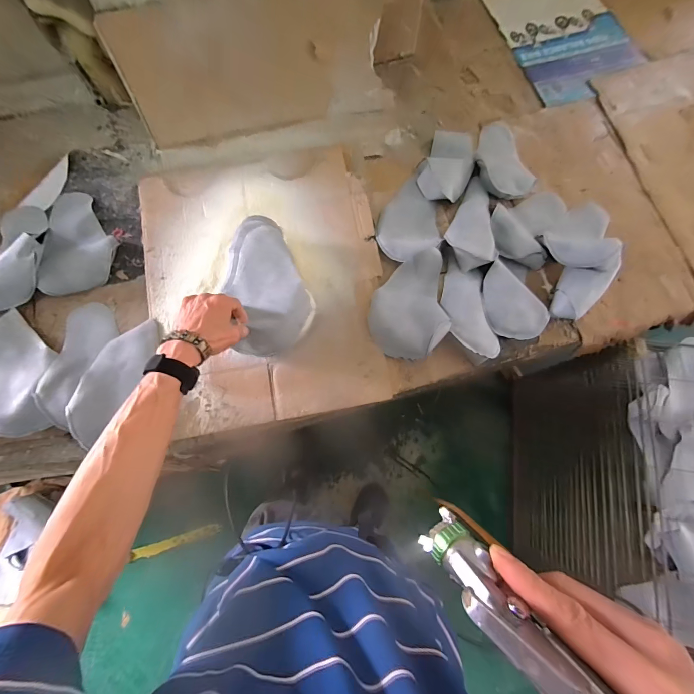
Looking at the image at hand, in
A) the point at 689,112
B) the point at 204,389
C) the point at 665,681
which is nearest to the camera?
the point at 665,681

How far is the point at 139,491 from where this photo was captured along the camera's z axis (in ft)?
1.14

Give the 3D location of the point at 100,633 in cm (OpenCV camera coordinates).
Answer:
(-87.6, 101.9, 118.8)

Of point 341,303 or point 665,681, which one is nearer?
point 665,681

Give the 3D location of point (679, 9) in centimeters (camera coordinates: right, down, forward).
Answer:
(110.6, -112.4, 111.3)

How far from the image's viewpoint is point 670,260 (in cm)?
83.5

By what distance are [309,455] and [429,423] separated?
0.55 metres

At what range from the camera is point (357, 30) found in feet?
2.54

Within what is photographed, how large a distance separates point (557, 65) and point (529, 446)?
1227mm

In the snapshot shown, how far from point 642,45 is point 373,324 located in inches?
53.11

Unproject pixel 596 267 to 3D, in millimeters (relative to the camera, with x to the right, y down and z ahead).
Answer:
(570, -182, 764)

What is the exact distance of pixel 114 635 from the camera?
3.940ft

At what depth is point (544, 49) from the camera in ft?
3.47

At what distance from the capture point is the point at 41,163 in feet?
2.59

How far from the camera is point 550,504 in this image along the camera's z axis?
106.0cm

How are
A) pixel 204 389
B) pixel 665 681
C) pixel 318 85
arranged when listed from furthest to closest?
1. pixel 318 85
2. pixel 204 389
3. pixel 665 681

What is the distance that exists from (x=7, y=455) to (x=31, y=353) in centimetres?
22.1

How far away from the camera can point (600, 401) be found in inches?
36.12

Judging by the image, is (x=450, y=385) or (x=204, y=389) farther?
(x=450, y=385)

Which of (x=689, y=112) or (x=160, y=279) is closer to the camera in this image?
(x=160, y=279)

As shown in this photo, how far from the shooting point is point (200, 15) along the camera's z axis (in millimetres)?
694

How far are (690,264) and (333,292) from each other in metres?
0.93

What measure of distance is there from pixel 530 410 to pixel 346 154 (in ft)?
3.42
